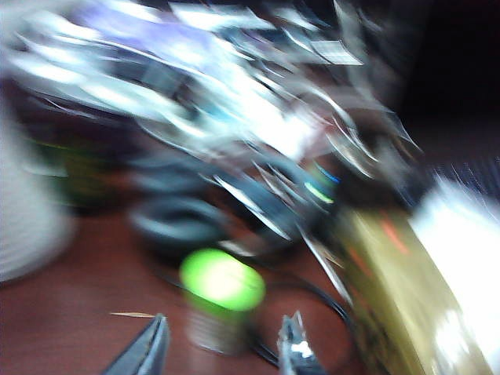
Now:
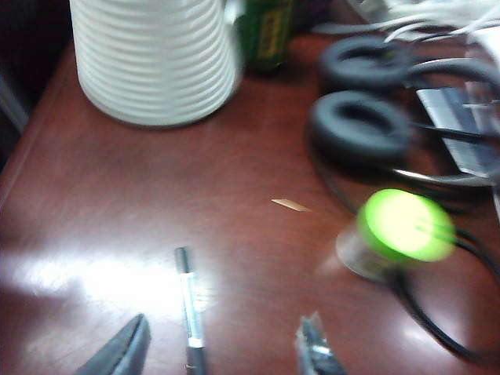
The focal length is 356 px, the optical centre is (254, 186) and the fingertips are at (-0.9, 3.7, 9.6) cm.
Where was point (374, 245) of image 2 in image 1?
[214, 311]
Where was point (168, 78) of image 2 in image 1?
out of view
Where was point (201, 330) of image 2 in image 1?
out of view
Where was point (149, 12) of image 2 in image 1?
out of view
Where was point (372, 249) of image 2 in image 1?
[217, 317]
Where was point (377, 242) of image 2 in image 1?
[214, 306]
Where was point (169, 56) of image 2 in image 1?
out of view
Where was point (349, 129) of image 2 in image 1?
[171, 226]
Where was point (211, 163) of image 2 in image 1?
[56, 304]
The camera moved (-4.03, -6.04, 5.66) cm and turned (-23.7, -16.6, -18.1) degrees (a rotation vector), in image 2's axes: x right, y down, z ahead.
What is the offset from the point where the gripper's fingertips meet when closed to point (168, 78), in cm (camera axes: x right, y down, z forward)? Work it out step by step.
Match in image 1: out of view, so can't triangulate
Depth ≈ 31.9 cm
Right of the camera = (x - centre x) * depth / focal length = (168 - 254) * 31.9 / 356 = -7.7 cm
Down from the camera = (y - centre y) * depth / focal length = (78 - 186) * 31.9 / 356 = -9.7 cm
From the fingertips = (right, down, depth) - fingertips = (-7.7, -9.7, 31.9) - (-0.9, 3.7, 9.6) = (-6.8, -13.4, 22.3) cm
Between the fingers? no
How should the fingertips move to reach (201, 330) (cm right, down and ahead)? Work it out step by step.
Match in image 1: out of view, so can't triangulate
Depth ≈ 28.0 cm
Right of the camera = (x - centre x) * depth / focal length = (201 - 254) * 28.0 / 356 = -4.2 cm
Down from the camera = (y - centre y) * depth / focal length = (330 - 186) * 28.0 / 356 = 11.3 cm
From the fingertips = (right, down, depth) - fingertips = (-4.2, 11.3, 28.0) - (-0.9, 3.7, 9.6) = (-3.3, 7.6, 18.4) cm
Between the fingers? no
